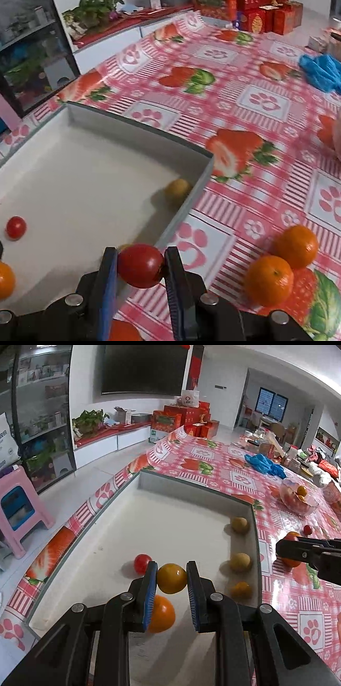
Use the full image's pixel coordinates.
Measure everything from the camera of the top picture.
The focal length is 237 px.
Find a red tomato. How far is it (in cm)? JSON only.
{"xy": [140, 265], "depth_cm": 11.0}
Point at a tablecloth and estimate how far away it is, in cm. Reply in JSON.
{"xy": [334, 201], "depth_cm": 18.9}
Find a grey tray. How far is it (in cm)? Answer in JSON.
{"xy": [186, 207], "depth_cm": 18.4}
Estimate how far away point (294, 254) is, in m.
0.152
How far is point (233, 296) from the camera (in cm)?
16.7
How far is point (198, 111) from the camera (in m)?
0.294
